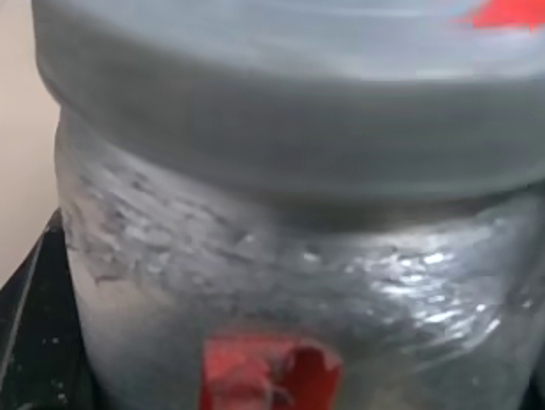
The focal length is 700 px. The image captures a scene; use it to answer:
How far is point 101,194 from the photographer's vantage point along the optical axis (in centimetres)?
5.5

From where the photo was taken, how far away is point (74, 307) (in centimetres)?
6.7

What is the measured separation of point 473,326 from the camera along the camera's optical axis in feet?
0.187

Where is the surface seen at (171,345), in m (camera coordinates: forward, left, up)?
(0.056, 0.008, -0.011)

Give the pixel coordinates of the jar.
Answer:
[308, 358]

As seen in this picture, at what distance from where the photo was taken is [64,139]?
57mm

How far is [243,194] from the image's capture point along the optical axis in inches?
2.01

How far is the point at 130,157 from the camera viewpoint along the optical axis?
52 mm

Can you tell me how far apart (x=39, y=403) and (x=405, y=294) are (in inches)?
1.24

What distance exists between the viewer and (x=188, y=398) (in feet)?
0.187

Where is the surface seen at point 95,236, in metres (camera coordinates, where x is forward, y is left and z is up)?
(0.056, 0.015, -0.003)

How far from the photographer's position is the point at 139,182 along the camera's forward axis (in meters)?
0.053
